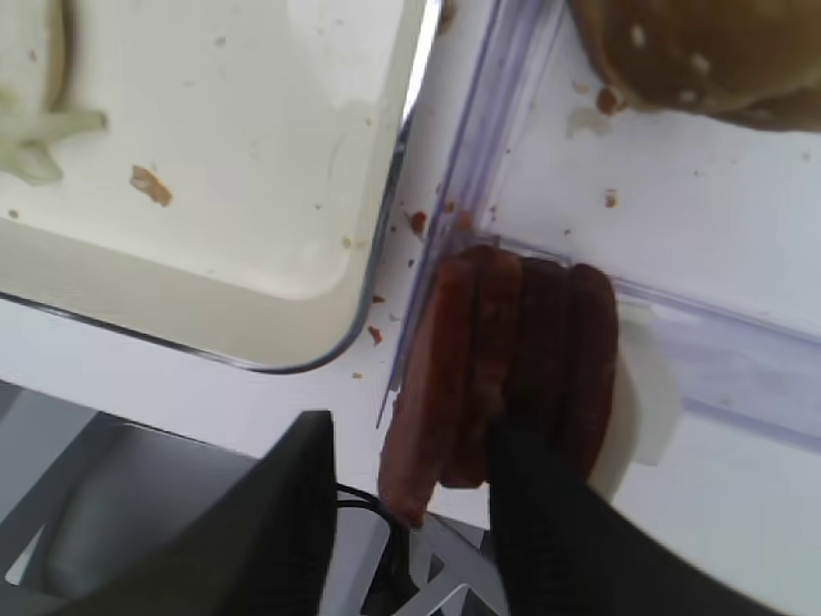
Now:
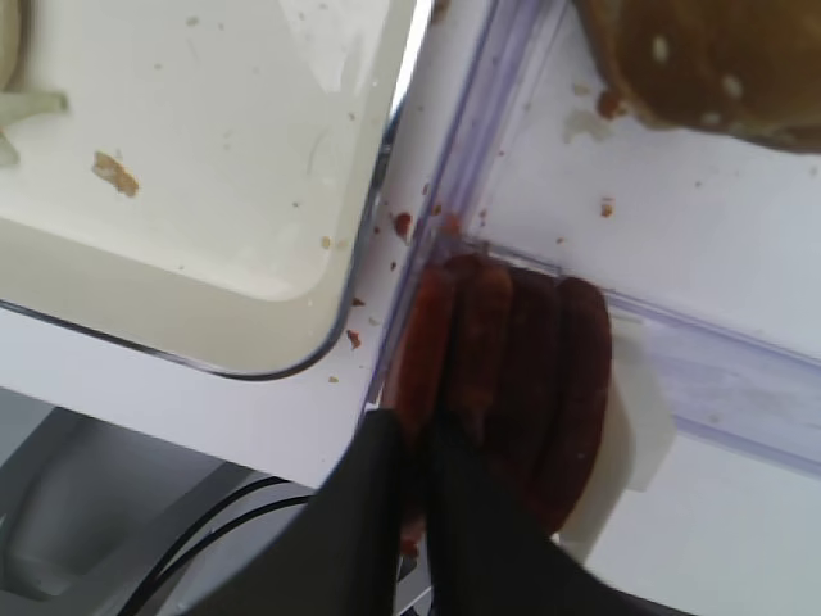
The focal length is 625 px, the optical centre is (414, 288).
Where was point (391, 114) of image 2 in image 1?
[405, 116]
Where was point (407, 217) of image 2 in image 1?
[422, 216]
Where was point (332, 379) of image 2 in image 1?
[356, 375]
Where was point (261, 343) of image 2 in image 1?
[288, 338]
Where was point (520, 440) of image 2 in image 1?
[533, 413]
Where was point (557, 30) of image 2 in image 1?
[556, 31]
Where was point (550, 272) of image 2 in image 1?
[560, 261]
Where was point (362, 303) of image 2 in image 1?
[382, 300]
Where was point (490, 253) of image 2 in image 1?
[501, 245]
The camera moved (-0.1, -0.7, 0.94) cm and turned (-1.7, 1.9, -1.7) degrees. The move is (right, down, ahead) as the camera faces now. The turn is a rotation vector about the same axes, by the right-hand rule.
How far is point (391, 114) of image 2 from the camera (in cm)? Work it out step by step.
In image 1: (405, 116)
Lens distortion: small
Corrected for the turn = (405, 116) rotated by (1.7, -1.9, 1.7) degrees = (390, 95)
Shift in y = 95 - 114 = -19 px
Pixels from centre = 95 - 288 = -193 px
Depth = (focal length · move down - pixels from centre · move ahead) / shift = (625 · (-0.7) - (-193) · 0.94) / (-19) = (-437.5 - (-181.42)) / (-19) = -256.08 / (-19) = 13.5 cm
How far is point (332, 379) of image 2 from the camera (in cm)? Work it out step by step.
In image 1: (356, 375)
Lens distortion: small
Corrected for the turn = (356, 375) rotated by (1.7, -1.9, 1.7) degrees = (333, 354)
Shift in y = 354 - 379 = -25 px
Pixels from centre = 354 - 288 = 66 px
Depth = (focal length · move down - pixels from centre · move ahead) / shift = (625 · (-0.7) - 66 · 0.94) / (-25) = (-437.5 - 62.04) / (-25) = -499.54 / (-25) = 20.0 cm
